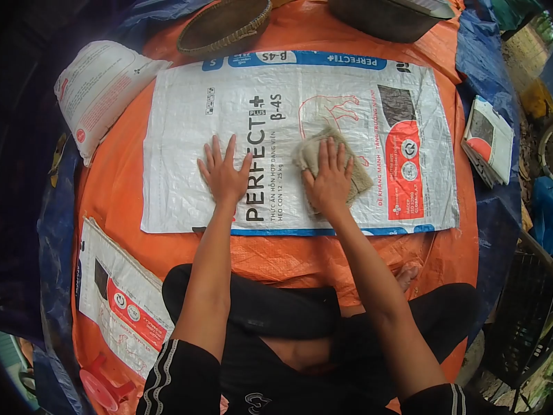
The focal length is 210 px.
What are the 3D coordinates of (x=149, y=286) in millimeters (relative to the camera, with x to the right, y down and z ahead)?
(-336, 206, 459)

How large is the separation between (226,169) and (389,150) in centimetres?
39.8

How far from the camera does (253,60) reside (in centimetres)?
48.1

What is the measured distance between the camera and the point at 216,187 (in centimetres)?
47.6

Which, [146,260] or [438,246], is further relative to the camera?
[146,260]

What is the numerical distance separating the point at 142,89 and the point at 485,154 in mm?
1128

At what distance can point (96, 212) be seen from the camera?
527mm

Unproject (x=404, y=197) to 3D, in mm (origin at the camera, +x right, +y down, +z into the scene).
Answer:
(318, -26, 462)

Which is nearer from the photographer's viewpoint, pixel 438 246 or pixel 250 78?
pixel 438 246

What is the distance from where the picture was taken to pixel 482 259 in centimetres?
37.5

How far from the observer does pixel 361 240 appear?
361 millimetres

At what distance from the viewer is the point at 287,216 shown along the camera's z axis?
47.8 cm

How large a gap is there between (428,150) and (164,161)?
70.9cm

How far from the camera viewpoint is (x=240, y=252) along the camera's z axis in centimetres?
46.7

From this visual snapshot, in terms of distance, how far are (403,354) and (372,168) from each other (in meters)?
0.407

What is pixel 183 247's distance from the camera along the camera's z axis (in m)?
0.487

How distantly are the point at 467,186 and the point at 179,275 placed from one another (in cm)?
78.2

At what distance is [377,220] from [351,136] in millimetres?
212

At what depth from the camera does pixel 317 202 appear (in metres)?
0.445

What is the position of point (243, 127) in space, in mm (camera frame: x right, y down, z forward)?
(-84, -199, 500)
